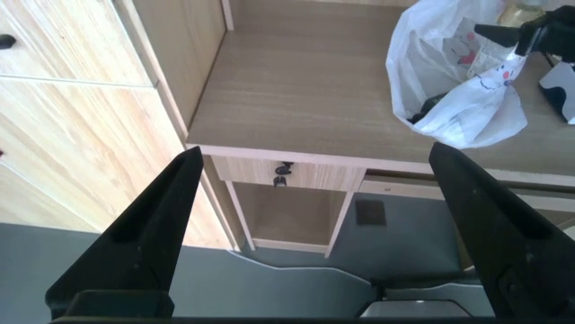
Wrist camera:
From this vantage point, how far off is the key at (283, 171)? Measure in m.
Roughly 0.539 m from the viewpoint.
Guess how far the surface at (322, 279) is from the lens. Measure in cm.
Depth: 107.7 cm.
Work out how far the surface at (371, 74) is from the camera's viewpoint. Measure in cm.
Somewhere near 60.5 cm.
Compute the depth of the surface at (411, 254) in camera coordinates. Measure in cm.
112.5 cm.
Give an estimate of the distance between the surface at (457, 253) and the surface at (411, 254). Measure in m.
I'd say 0.178 m.
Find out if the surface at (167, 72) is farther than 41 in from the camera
No
